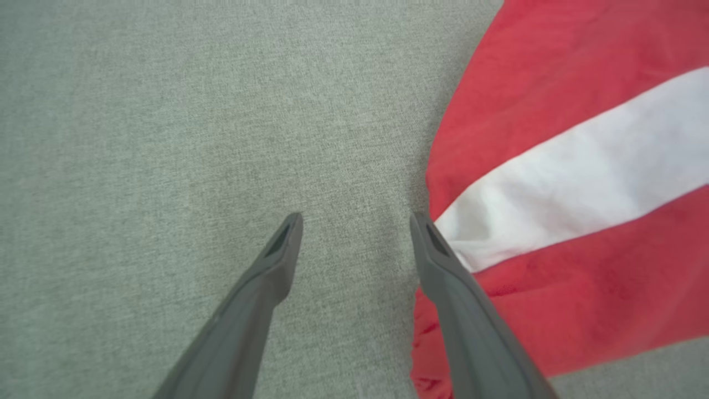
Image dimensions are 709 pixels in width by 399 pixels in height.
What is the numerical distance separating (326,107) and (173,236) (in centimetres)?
9.2

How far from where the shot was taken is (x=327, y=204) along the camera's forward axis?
124mm

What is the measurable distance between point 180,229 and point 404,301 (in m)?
0.100

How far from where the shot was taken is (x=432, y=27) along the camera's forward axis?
16.7 centimetres

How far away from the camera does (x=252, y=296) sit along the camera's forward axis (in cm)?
7.0

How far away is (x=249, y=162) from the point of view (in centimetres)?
12.7

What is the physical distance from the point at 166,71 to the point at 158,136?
0.040 m

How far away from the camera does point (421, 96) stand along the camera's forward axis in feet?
0.483

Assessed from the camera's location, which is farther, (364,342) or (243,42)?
(243,42)

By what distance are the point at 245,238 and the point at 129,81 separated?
0.108 m

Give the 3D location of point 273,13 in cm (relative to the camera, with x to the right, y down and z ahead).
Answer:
(-4.8, -10.7, 16.1)

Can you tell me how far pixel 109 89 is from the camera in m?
0.136

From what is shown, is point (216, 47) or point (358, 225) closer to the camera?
point (358, 225)

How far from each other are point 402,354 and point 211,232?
9.5cm

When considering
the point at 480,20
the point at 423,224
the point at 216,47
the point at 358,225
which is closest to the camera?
the point at 423,224

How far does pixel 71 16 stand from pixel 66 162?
107 mm

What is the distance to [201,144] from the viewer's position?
12.9 centimetres

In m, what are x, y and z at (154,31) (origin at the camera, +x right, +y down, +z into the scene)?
(-0.114, -0.092, 0.151)

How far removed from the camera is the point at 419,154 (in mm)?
135

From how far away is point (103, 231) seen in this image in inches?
4.46

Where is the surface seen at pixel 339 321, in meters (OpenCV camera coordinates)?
(-0.006, 0.053, 0.110)

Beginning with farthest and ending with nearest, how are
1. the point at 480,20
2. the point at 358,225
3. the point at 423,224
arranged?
the point at 480,20, the point at 358,225, the point at 423,224

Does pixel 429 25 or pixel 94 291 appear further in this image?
pixel 429 25
